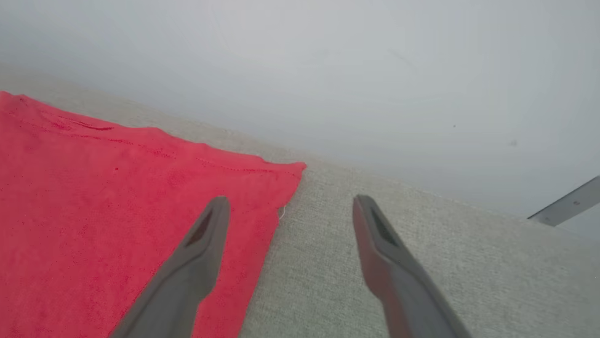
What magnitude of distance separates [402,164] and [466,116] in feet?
0.355

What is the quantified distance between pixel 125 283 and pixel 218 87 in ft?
0.844

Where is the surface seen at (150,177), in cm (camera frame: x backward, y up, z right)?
(-23.4, -0.7, -11.8)

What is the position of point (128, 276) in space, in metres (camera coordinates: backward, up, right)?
(-0.188, -0.067, -0.108)

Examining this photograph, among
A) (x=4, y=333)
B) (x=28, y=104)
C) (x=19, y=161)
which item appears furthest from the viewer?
(x=28, y=104)

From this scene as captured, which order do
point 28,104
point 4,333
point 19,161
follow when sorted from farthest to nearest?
point 28,104
point 19,161
point 4,333

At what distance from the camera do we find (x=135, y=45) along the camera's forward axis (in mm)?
360

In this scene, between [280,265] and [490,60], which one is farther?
[490,60]

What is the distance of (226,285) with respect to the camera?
0.195 metres

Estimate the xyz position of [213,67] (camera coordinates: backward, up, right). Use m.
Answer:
(-0.351, 0.121, -0.103)

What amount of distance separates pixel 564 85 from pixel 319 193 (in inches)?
9.25

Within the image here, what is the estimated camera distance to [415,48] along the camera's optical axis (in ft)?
0.889

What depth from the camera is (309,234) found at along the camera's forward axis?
0.225 metres

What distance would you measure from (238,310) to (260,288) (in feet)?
0.060

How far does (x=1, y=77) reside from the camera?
0.305 meters

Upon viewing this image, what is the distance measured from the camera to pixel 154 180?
0.233 meters

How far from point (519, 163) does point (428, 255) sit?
215 millimetres

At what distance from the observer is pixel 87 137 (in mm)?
249

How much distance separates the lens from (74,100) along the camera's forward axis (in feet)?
0.986

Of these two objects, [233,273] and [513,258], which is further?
[513,258]

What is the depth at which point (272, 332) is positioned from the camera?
184 mm

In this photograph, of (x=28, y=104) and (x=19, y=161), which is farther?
(x=28, y=104)

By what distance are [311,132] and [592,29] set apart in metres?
0.277
